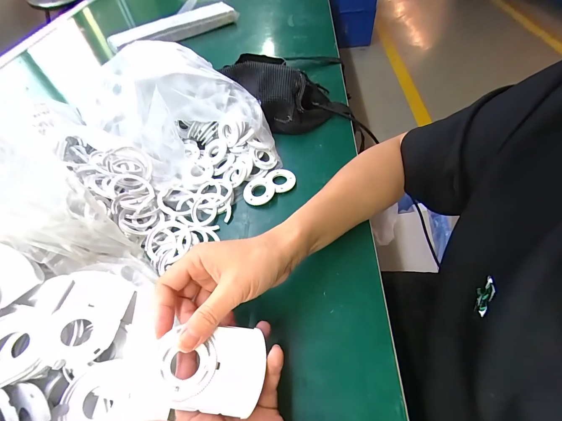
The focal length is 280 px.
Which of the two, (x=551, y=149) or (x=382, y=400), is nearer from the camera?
(x=551, y=149)

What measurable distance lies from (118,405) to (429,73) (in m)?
0.470

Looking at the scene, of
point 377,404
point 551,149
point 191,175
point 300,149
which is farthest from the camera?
point 300,149

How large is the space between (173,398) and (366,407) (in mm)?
159

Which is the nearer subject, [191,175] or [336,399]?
[336,399]

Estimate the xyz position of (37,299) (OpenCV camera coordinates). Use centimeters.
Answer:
(-22.9, 8.3, 25.9)

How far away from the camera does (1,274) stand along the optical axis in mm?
251

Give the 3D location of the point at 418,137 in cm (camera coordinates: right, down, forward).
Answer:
(16.0, -8.5, 32.0)

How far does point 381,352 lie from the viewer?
0.856 feet

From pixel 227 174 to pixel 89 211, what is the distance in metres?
0.185

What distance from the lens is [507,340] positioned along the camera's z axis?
216 millimetres

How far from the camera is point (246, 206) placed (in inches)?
15.13

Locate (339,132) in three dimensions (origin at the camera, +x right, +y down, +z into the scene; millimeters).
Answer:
(103, -138, 486)

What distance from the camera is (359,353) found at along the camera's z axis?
262mm

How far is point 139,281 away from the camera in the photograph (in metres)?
0.275

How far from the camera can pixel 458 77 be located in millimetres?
344

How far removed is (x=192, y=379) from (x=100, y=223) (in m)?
0.190

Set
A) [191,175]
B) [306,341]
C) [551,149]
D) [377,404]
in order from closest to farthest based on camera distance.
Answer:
[551,149], [377,404], [306,341], [191,175]

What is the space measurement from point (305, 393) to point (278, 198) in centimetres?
23.2

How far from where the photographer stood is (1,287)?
24.8 cm

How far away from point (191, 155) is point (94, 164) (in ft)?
0.453

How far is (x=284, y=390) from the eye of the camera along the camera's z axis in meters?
0.245

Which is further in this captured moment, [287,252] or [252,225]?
[252,225]
